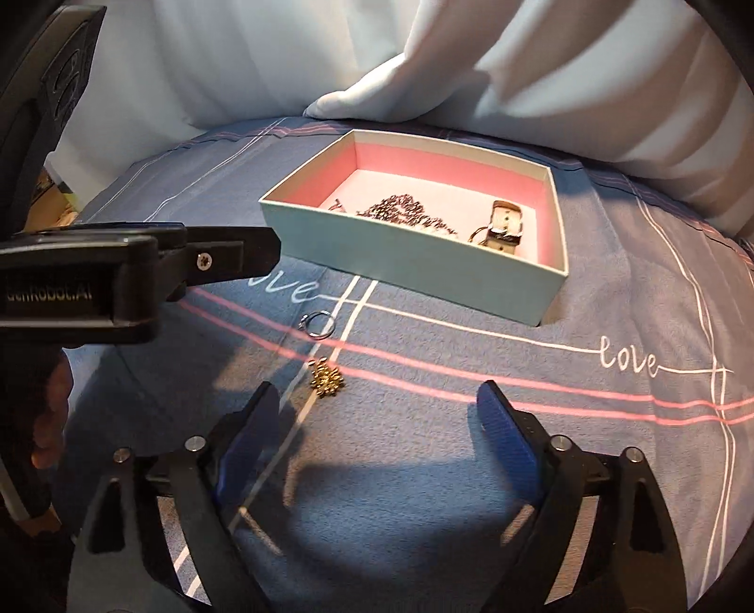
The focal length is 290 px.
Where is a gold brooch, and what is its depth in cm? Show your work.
Pixel: (328, 379)
Edge pixels: (311, 379), (341, 374)
Apparent span = sqrt((341 - 311)**2 + (379 - 374)**2) = 30 px
Actual span ~ 1.6 cm
Distance = focal length * actual span / apparent span = 290 * 1.6 / 30 = 15.5 cm
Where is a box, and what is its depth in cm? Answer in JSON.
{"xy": [456, 179], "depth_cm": 26.3}
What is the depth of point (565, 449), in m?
0.062
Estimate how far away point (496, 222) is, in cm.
14.8
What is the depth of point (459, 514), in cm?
9.9
